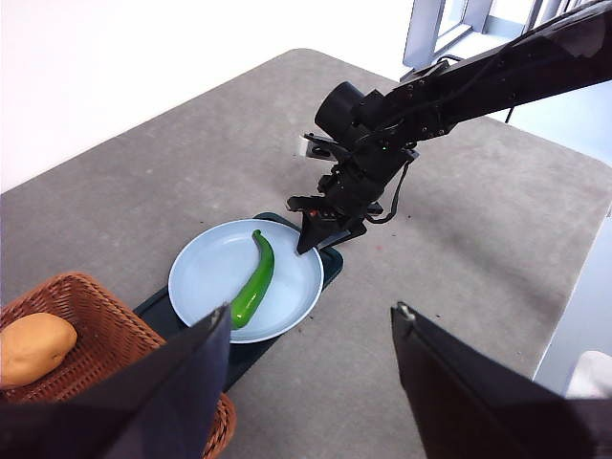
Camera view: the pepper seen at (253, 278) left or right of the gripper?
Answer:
Left.
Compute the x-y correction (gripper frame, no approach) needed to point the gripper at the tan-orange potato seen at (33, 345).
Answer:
0.29 metres left, 0.20 metres down.
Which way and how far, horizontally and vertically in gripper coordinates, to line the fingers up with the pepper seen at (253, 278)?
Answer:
0.08 metres left, 0.19 metres down.
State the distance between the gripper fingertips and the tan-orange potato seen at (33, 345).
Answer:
0.44 metres.
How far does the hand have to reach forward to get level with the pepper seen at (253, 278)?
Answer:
0.40 metres.
